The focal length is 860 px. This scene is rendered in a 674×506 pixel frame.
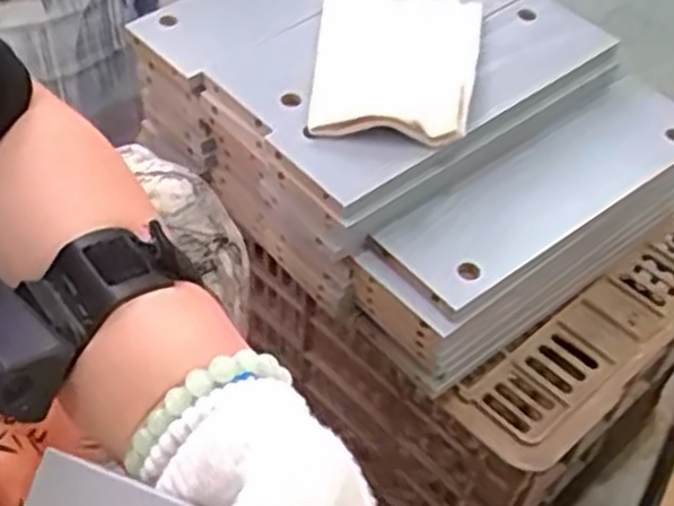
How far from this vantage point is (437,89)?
595 mm

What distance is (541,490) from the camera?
2.373 ft

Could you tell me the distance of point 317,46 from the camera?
62.0cm

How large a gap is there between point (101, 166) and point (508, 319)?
1.223 feet

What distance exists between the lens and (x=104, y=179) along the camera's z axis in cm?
35.3

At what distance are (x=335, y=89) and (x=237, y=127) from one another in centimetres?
7.2

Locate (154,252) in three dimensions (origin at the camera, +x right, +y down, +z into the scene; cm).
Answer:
(-7.1, 0.0, 32.6)

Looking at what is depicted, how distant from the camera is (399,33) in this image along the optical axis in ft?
2.091

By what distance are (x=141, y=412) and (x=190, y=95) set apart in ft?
1.257

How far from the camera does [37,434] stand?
0.400 m

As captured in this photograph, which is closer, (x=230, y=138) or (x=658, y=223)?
(x=230, y=138)

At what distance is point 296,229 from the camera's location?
23.48 inches

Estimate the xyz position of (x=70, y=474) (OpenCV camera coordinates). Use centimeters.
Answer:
(-9.1, 7.5, 28.2)

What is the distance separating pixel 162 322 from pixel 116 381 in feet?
0.086

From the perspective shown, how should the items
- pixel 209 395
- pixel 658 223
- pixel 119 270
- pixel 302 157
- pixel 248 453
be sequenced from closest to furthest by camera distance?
pixel 248 453
pixel 209 395
pixel 119 270
pixel 302 157
pixel 658 223

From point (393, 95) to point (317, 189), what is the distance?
0.089m

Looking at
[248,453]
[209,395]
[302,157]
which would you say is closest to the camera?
[248,453]

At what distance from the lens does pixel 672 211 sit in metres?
0.718

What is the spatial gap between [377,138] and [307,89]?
0.065 meters

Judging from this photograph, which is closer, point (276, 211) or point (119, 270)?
point (119, 270)

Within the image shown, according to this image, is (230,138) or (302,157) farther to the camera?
(230,138)

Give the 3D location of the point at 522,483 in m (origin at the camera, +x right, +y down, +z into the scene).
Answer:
(0.132, 0.167, 0.625)

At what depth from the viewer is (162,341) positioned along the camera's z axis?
0.981 feet
